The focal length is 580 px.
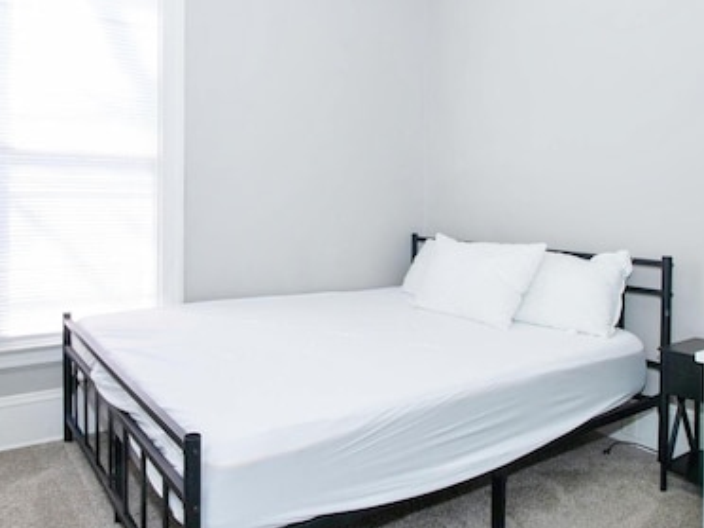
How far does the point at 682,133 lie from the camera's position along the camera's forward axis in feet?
8.72

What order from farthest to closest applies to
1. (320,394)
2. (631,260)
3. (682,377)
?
(631,260), (682,377), (320,394)

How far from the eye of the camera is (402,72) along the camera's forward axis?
3771 mm

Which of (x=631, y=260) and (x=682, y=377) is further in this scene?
(x=631, y=260)

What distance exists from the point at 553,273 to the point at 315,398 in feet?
5.10

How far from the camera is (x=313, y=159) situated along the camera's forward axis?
3439mm

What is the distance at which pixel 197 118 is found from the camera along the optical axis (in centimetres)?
299

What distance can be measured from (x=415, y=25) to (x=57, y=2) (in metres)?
2.21

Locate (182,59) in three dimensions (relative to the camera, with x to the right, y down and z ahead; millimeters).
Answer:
(-891, -1073, 2896)

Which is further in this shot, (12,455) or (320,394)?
(12,455)

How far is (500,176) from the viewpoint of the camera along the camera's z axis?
343 centimetres

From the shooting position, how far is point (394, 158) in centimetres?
379

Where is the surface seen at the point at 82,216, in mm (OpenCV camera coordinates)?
(-1336, -236, 2728)

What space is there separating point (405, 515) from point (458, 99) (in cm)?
249

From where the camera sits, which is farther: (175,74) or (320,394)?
(175,74)

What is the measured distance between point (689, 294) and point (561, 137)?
98 centimetres

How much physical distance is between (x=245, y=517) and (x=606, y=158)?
7.97 ft

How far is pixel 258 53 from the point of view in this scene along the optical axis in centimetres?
318

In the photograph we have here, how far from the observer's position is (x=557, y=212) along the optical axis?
316cm

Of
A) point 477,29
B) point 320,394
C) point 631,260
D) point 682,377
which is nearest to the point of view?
point 320,394

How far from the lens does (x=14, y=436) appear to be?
2.62 meters

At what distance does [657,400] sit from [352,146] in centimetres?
209

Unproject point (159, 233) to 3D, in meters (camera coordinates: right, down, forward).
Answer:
(-1.02, -0.16, 2.95)
